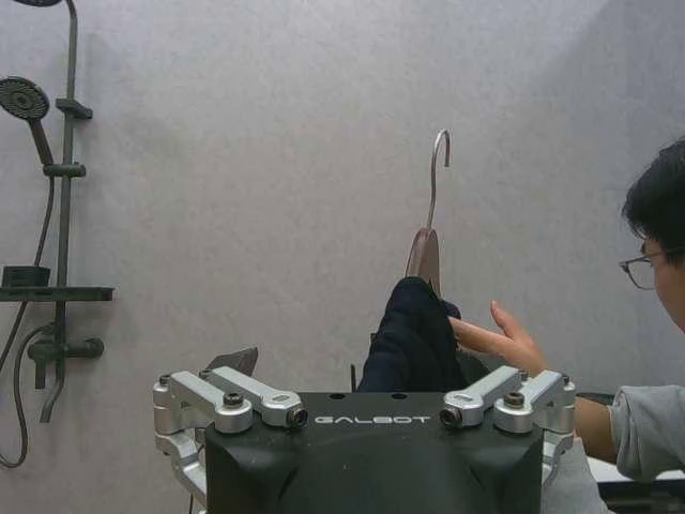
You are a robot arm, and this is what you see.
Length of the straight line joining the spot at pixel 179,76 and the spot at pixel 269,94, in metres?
0.289 m
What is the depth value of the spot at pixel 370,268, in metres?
1.329 m
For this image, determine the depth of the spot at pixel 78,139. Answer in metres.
1.293 m
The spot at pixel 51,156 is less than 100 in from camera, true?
yes
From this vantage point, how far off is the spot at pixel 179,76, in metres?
1.326 m
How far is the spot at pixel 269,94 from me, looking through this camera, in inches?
52.9 in
